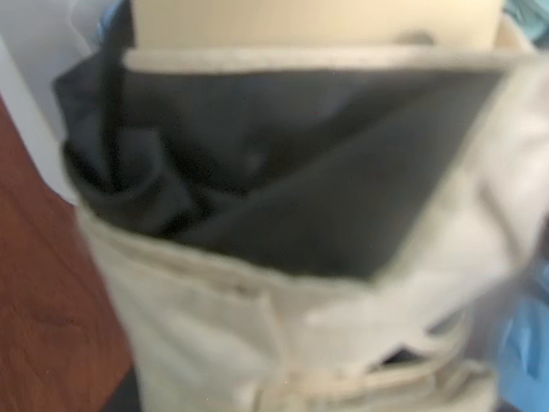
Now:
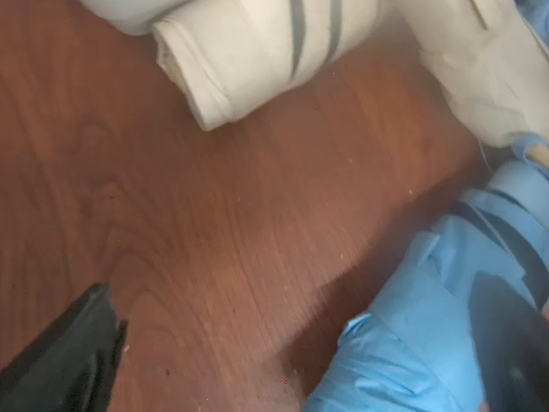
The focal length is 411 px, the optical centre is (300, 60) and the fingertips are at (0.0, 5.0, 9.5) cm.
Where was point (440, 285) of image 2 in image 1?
[523, 371]
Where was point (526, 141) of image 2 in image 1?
out of view
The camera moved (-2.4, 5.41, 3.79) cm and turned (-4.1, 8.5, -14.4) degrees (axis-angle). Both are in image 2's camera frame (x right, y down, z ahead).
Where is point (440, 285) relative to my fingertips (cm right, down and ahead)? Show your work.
Match in image 1: (523, 371)
Lens distortion: small, but non-square pixels can throw off triangulation
Estimated depth ≈ 19.2 cm
Right of the camera ≈ 6.6 cm
Down from the camera ≈ 9.8 cm
From the fingertips = (right, down, depth) - fingertips = (6.6, 9.8, 19.2) - (0.0, 5.0, 9.5) = (6.6, 4.8, 9.7) cm
Would the fingertips close on that exact spot? no
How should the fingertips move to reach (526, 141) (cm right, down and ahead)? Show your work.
Match in image 1: out of view, so can't triangulate
Estimated depth ≈ 22.8 cm
Right of the camera ≈ 12.6 cm
Down from the camera ≈ 4.2 cm
From the fingertips = (right, down, depth) - fingertips = (12.6, 4.2, 22.8) - (0.0, 5.0, 9.5) = (12.6, -0.8, 13.3) cm
Would the fingertips close on that exact spot? no
